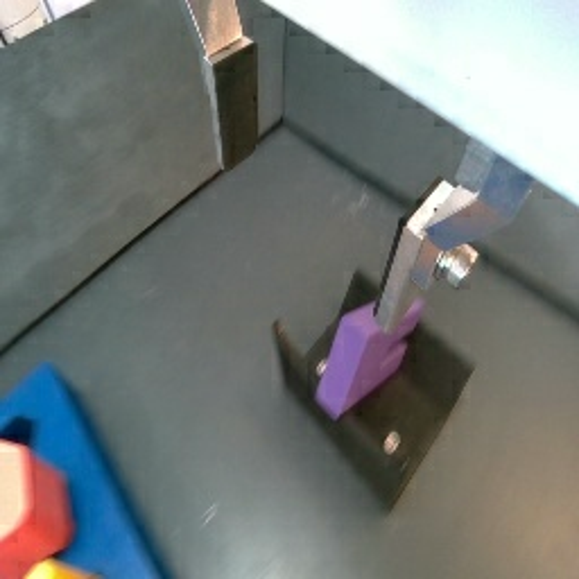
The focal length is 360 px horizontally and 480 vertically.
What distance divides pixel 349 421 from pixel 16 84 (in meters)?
0.449

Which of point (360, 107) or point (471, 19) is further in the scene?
point (360, 107)

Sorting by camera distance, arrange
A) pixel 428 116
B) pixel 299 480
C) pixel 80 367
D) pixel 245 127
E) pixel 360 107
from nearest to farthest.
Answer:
1. pixel 245 127
2. pixel 299 480
3. pixel 80 367
4. pixel 428 116
5. pixel 360 107

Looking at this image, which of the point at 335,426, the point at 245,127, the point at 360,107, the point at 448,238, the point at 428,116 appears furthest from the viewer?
the point at 360,107

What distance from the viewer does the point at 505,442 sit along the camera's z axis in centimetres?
28.5

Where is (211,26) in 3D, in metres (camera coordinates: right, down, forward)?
(-0.029, -0.081, 0.142)

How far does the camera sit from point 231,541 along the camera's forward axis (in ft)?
0.901

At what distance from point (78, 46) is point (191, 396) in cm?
34.7

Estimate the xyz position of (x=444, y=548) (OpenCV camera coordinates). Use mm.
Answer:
(118, 140, 255)

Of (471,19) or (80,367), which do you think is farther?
(80,367)

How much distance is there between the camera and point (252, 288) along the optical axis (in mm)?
396

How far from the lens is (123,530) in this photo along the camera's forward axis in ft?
0.787

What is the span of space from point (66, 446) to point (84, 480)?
0.030m

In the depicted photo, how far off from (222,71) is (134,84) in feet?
1.209

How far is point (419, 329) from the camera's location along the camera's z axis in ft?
1.001

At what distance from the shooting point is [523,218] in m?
0.349

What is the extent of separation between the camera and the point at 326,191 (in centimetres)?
45.9

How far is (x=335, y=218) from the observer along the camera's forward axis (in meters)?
0.433

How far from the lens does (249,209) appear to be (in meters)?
0.461

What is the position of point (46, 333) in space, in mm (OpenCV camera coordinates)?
(-270, 36, 401)

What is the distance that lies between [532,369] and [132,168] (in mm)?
466

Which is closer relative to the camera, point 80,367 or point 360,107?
point 80,367

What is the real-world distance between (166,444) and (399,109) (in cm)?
38.2
